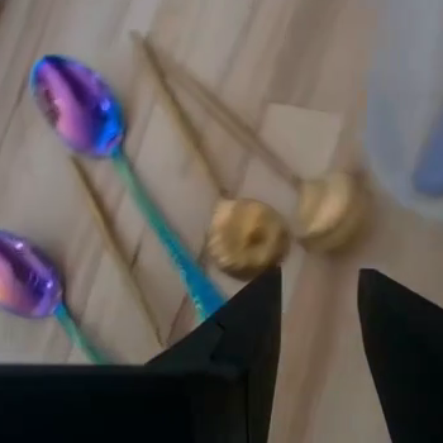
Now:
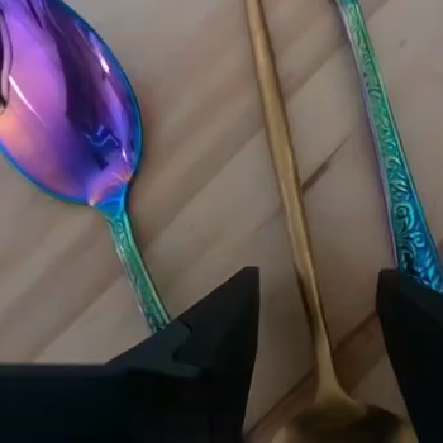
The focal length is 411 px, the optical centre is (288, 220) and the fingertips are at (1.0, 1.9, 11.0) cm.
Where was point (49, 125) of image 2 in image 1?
[11, 285]
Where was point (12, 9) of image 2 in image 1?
out of view
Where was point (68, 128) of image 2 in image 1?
[19, 283]
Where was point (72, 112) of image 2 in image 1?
[20, 275]
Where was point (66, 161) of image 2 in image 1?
[25, 298]
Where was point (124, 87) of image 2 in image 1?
[37, 252]
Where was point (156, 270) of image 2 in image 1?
[87, 331]
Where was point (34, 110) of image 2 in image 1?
[2, 281]
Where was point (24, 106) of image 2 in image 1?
out of view
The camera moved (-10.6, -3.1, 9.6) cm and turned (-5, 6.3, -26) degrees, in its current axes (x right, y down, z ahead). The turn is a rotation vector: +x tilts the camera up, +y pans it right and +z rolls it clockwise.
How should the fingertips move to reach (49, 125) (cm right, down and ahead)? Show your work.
Same point in image 1: (11, 285)
Lens distortion: small
With the camera's turn undone = (11, 285) rotated by (5, -6.3, 26) degrees = (-52, 104)
Parallax in x = -52 − 49 = -101 px
Pixels from centre = -52 − 288 = -340 px
Depth = (focal length × move right − pixels from centre × move ahead) / parallax = (411 × (-10.6) − (-340) × 9.6) / (-101) = (-4356.6 − (-3264)) / (-101) = -1092.6 / (-101) = 10.8 cm
Right of the camera = (x − centre x) × depth / focal length = (49 − 288) × 10.8 / 411 = -6.3 cm
Down from the camera = (y − centre y) × depth / focal length = (125 − 220) × 10.8 / 411 = -2.5 cm
From the fingertips = (right, down, depth) − fingertips = (-6.3, -2.5, 10.8) − (1.0, 1.9, 11.0) = (-7.3, -4.4, -0.2) cm
Between the fingers? no
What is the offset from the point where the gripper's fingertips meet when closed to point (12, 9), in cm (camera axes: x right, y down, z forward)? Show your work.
Same point in image 1: out of view, so can't triangulate
Depth by eye ≈ 9.9 cm
Right of the camera ≈ -6.8 cm
Down from the camera ≈ -5.2 cm
From the fingertips = (right, down, depth) − fingertips = (-6.8, -5.2, 9.9) − (1.0, 1.9, 11.0) = (-7.8, -7.1, -1.1) cm
Between the fingers? no
